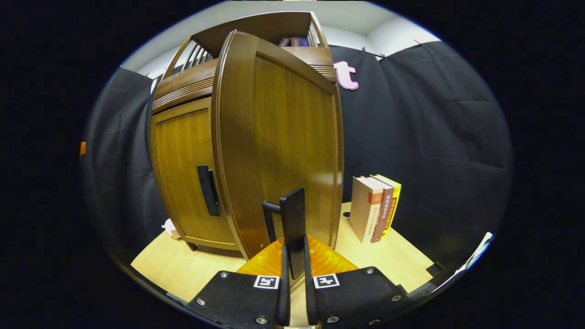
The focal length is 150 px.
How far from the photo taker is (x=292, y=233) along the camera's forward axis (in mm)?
107

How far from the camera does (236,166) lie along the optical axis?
109 mm

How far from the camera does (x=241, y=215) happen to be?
115 mm

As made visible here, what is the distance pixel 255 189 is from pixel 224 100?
8.9 centimetres

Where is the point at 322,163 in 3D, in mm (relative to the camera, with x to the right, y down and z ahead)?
(41, -8, 201)

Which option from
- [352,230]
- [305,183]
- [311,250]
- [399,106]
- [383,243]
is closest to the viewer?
[311,250]

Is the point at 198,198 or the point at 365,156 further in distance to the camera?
the point at 365,156

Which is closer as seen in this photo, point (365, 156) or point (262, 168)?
point (262, 168)

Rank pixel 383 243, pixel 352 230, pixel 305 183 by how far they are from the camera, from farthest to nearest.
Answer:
pixel 352 230
pixel 383 243
pixel 305 183

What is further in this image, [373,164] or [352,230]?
[373,164]

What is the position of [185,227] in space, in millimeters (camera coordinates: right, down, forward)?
(-250, 156, 243)

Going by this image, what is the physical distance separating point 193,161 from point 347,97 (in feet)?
2.50

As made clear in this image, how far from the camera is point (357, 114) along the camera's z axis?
673 mm

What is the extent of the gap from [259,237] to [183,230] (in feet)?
0.90

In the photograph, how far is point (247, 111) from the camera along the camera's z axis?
109 millimetres

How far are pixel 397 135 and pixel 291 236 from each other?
2.905 feet

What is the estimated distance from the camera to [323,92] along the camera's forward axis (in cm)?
18.7

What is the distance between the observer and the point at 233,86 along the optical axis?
9.2 cm

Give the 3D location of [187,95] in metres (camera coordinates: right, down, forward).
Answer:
(-0.203, -0.159, 0.191)

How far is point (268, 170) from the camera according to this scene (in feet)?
0.44

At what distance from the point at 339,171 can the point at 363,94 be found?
0.70 m

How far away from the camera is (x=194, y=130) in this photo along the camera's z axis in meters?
0.20

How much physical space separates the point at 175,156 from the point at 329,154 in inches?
10.81
